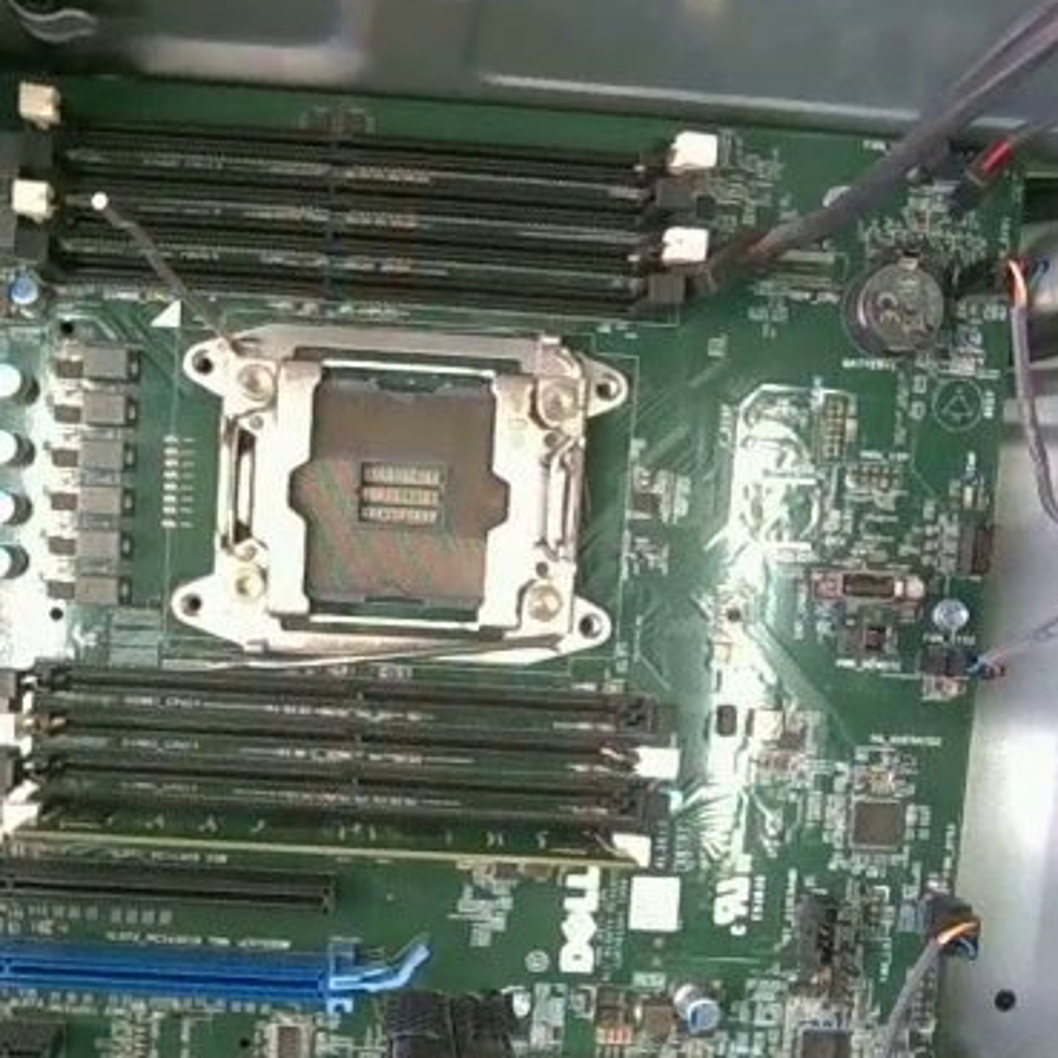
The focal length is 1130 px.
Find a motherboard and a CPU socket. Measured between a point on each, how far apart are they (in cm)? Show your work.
Motherboard: pixel (339, 586), depth ≈ 26.5 cm
CPU socket: pixel (402, 465), depth ≈ 26.4 cm
Offset across the image ≈ 3.2 cm
Depth offset = 26.5 − 26.4 = 0.1 cm
Total distance = √(offset across the image² + depth offset²) = √(3.2² + 0.1²) = 3.2 cm
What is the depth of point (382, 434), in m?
0.263
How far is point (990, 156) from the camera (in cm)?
24.5
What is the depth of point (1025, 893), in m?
0.297
